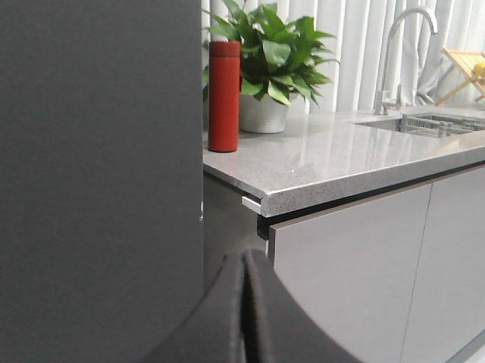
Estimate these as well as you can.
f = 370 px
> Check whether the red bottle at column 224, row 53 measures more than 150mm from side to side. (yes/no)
No
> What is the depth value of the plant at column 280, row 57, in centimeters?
The z-distance from the camera to the plant at column 280, row 57 is 93.2cm.
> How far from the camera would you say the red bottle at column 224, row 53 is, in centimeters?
Along the camera's viewing axis, the red bottle at column 224, row 53 is 76.1cm out.
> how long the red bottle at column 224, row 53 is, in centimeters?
The overall length of the red bottle at column 224, row 53 works out to 23.4cm.
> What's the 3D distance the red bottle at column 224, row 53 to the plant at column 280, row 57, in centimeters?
The actual distance between the red bottle at column 224, row 53 and the plant at column 280, row 57 is close to 22.0cm.
